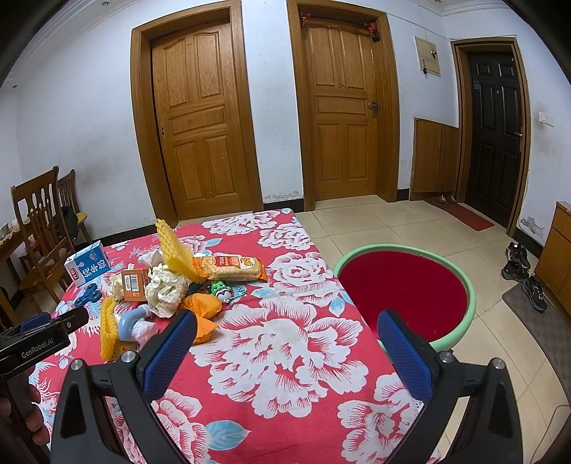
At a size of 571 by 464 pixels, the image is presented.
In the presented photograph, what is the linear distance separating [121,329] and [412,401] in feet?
1.024

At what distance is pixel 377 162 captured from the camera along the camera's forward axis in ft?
6.667

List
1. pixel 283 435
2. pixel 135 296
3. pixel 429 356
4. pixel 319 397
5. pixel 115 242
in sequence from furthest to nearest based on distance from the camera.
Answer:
pixel 115 242 > pixel 135 296 > pixel 319 397 > pixel 283 435 > pixel 429 356

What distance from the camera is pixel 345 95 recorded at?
1635 millimetres

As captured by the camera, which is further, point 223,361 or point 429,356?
point 223,361

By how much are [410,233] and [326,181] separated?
38.10 inches

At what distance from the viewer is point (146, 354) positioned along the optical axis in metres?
0.065

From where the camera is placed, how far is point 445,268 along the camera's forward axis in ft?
1.066

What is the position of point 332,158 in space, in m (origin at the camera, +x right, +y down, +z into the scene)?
(0.445, -0.859, 1.944)

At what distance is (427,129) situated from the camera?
1622 mm

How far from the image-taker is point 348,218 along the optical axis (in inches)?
69.40

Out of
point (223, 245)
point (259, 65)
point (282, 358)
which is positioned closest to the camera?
point (282, 358)

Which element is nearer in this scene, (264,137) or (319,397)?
(319,397)

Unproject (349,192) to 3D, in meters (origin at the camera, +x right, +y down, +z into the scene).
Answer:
(0.659, -0.575, 2.156)

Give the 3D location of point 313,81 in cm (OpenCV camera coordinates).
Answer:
(24.3, -148.4, 152.6)

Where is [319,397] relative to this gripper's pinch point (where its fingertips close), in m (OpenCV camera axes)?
(0.028, 0.094, 0.028)

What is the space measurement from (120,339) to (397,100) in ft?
7.566

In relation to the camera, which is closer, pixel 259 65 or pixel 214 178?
pixel 259 65

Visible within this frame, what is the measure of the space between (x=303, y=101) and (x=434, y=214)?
1544mm

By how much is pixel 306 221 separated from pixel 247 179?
0.671 meters

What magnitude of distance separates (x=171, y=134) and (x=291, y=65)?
1204 mm

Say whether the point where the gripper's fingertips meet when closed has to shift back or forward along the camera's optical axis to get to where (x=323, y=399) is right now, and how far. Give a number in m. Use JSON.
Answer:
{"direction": "forward", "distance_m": 0.026}

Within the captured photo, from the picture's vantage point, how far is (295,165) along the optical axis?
5.634ft

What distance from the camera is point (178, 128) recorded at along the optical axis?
1596mm

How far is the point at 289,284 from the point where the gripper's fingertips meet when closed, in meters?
0.169

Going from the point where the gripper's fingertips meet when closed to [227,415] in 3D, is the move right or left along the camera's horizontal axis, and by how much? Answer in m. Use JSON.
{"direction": "left", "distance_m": 0.052}

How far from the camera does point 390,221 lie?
1659 millimetres
